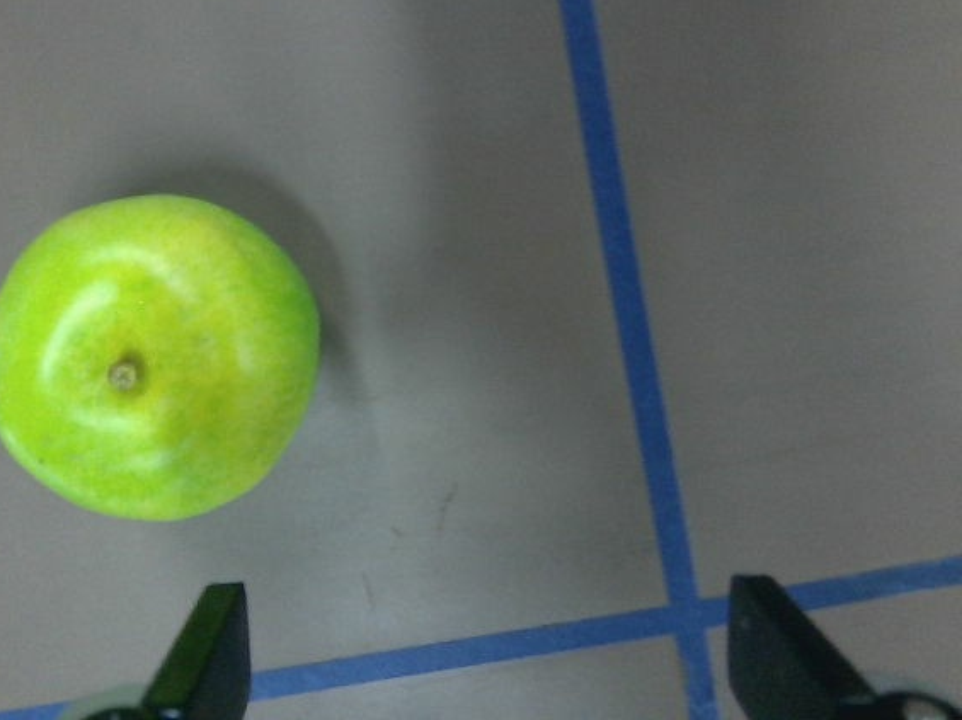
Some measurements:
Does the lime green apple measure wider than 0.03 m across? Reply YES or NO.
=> YES
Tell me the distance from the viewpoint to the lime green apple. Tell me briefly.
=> The lime green apple sits about 0.189 m away.
